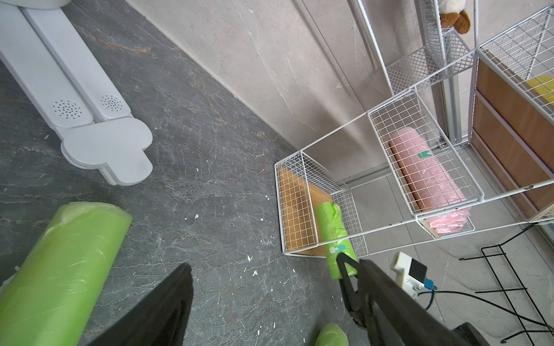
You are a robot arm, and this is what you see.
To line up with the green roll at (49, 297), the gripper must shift left.
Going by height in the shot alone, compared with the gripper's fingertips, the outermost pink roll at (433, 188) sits higher.
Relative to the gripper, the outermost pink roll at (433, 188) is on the right.
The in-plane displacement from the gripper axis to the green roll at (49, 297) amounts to 15.5 cm left and 4.7 cm down.
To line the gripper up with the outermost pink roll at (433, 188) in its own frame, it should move 22.2 cm right and 6.2 cm down.
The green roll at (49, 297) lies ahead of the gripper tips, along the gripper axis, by 1.8 cm.
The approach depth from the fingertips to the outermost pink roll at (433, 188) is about 16.8 cm.
